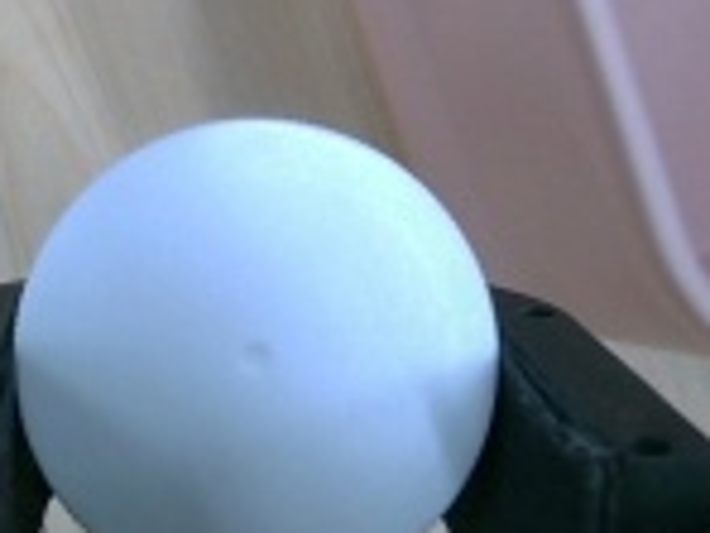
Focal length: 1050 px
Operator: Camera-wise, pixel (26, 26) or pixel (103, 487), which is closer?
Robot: pixel (103, 487)
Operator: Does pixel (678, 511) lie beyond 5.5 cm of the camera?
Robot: yes
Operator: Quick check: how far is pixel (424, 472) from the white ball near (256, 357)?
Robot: 1.6 cm
